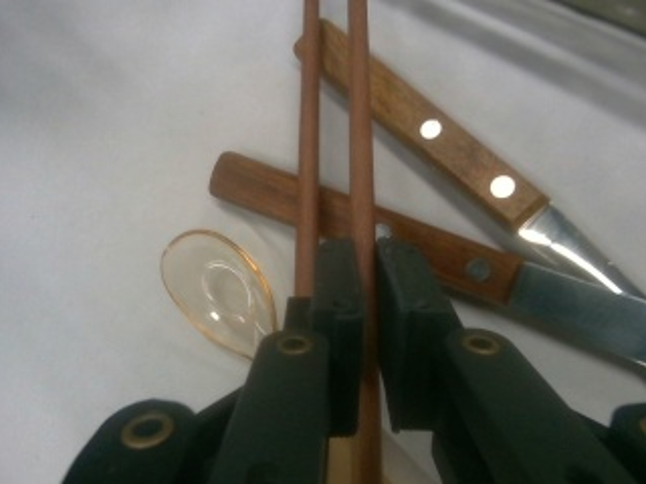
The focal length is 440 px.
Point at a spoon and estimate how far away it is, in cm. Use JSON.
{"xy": [214, 289], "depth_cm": 14.5}
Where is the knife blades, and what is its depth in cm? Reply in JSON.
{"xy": [604, 323], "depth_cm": 10.4}
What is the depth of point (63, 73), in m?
0.193
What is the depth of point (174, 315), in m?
0.146
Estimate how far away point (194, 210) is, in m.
0.155
